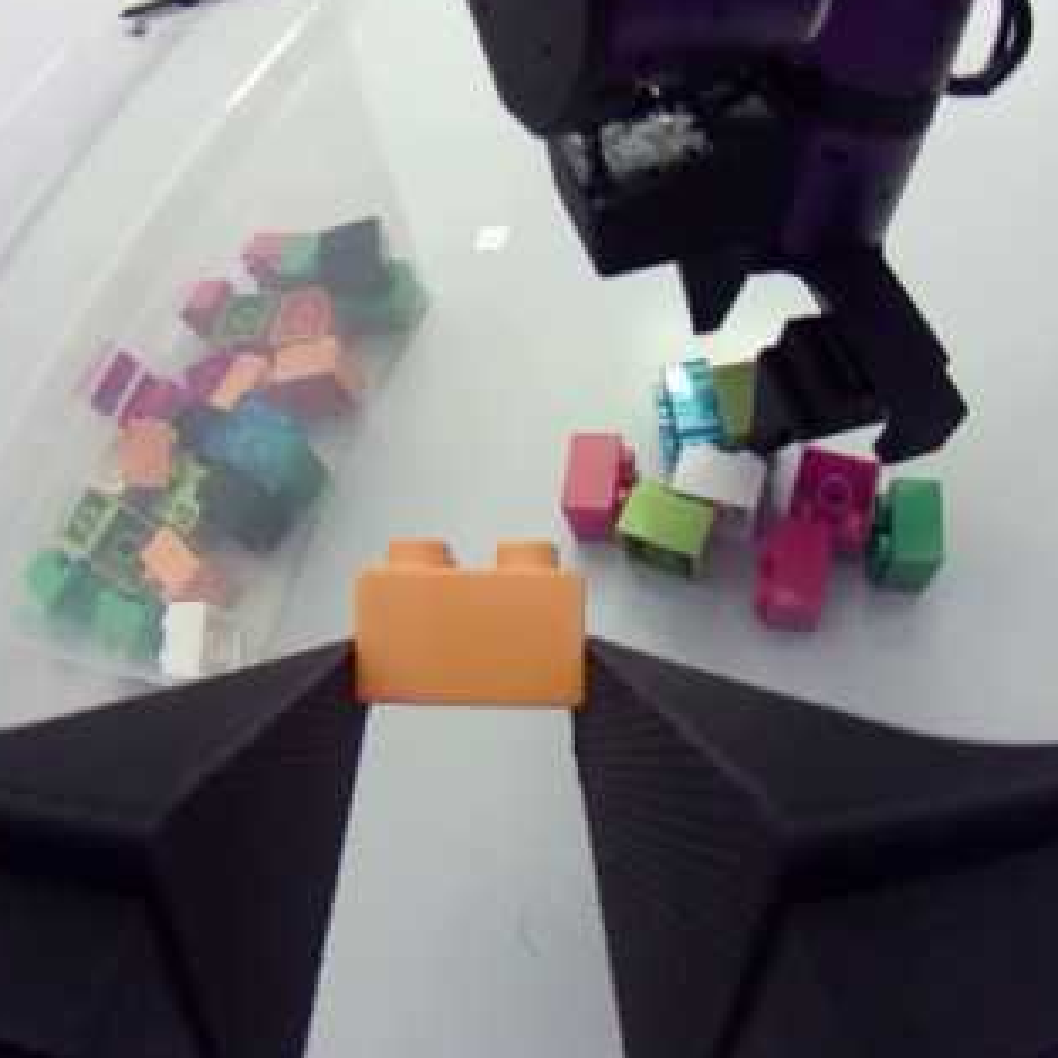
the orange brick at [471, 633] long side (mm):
30
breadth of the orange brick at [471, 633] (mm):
17
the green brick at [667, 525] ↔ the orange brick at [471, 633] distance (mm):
176
